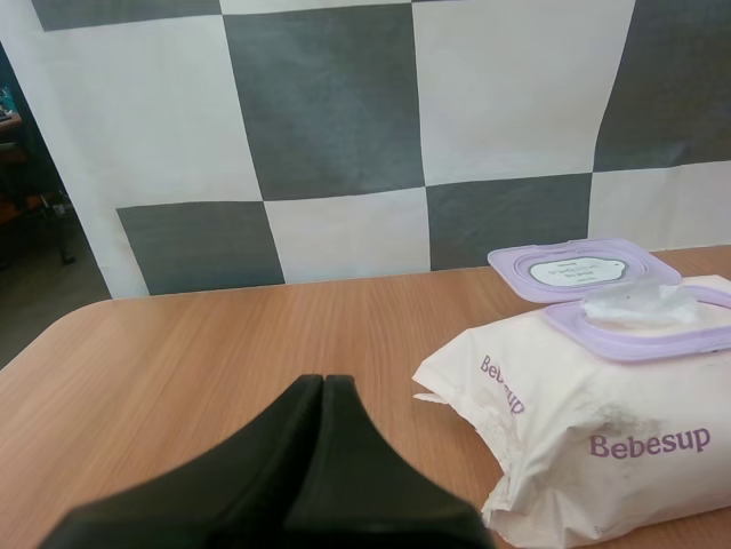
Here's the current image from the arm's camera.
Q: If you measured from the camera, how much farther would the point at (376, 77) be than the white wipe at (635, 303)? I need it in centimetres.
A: The range offset of the point at (376, 77) beyond the white wipe at (635, 303) is 14.8 cm.
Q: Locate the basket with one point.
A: The camera can't see the basket from here.
